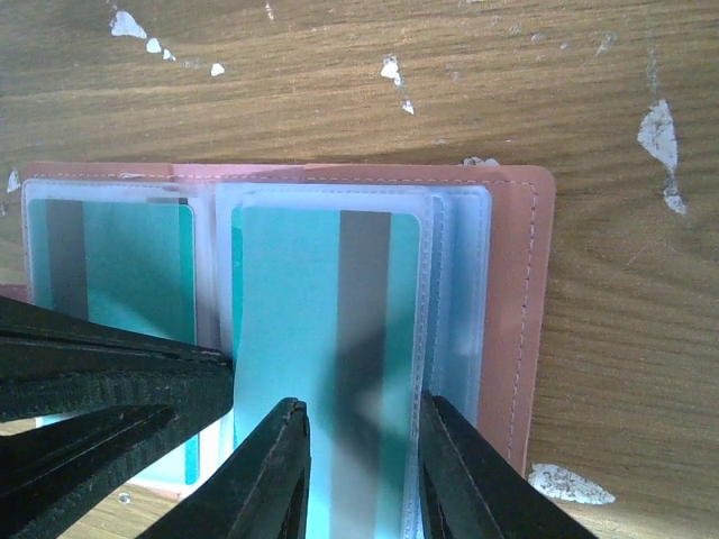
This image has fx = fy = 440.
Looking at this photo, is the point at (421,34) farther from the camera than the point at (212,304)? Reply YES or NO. NO
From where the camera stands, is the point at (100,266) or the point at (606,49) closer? point at (606,49)
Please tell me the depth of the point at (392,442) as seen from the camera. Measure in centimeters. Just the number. 10.0
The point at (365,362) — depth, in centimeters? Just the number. 9.9
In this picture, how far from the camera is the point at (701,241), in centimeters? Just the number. 8.7
